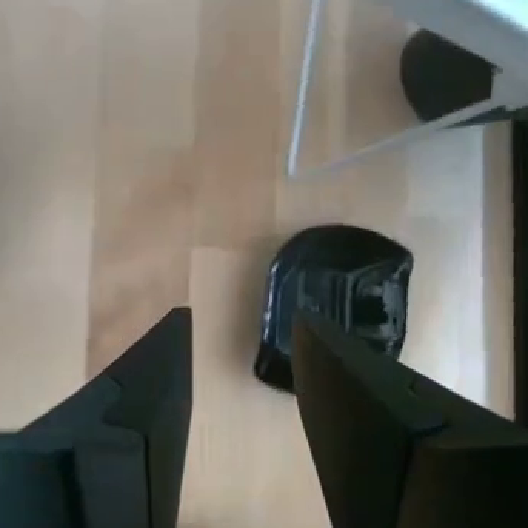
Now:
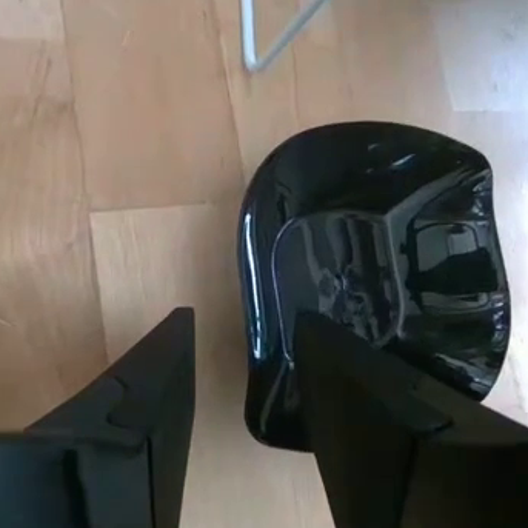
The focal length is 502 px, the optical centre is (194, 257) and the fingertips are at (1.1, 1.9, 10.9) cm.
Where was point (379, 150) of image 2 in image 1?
[356, 242]
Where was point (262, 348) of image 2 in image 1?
[267, 336]
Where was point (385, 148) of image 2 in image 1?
[359, 241]
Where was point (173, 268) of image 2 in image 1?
[227, 285]
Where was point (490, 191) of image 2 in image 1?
[409, 272]
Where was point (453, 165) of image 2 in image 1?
[393, 255]
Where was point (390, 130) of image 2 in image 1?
[364, 233]
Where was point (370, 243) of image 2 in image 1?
[336, 289]
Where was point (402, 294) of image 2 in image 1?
[347, 320]
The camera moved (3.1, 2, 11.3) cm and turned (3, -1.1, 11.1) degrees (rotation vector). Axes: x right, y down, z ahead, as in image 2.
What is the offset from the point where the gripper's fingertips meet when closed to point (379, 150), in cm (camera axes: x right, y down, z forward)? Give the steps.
Match in image 1: (356, 242)
Lens distortion: small
With the camera's turn undone = (356, 242) rotated by (-3, 1.1, -11.1) degrees = (363, 236)
Shift in y = 236 - 150 = 86 px
Pixels from centre = 236 - 257 = -21 px
Depth = (focal length * move down - pixels from centre * move ahead) / shift = (502 * 2 - (-21) * 11.3) / 86 = (1004 - (-237.3)) / 86 = 1241.3 / 86 = 14.4 cm
Right of the camera = (x - centre x) * depth / focal length = (379 - 194) * 14.4 / 502 = 5.3 cm
Down from the camera = (y - centre y) * depth / focal length = (150 - 257) * 14.4 / 502 = -3.1 cm
Offset = (right, down, depth) - fingertips = (5.3, -3.1, 14.4) - (1.1, 1.9, 10.9) = (4.2, -5.0, 3.5) cm
If I closed now, would that point be between the fingertips? no
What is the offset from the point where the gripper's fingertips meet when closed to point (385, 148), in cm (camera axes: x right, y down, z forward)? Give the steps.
Match in image 1: (359, 241)
Lens distortion: small
With the camera's turn undone = (359, 241) rotated by (-3, 1.1, -11.1) degrees = (366, 235)
Shift in y = 235 - 148 = 87 px
Pixels from centre = 235 - 257 = -22 px
Depth = (focal length * move down - pixels from centre * move ahead) / shift = (502 * 2 - (-22) * 11.3) / 87 = (1004 - (-248.6)) / 87 = 1252.6 / 87 = 14.4 cm
Right of the camera = (x - centre x) * depth / focal length = (385 - 194) * 14.4 / 502 = 5.5 cm
Down from the camera = (y - centre y) * depth / focal length = (148 - 257) * 14.4 / 502 = -3.1 cm
Offset = (right, down, depth) - fingertips = (5.5, -3.1, 14.4) - (1.1, 1.9, 10.9) = (4.4, -5.0, 3.5) cm
If I closed now, would that point be between the fingertips? no
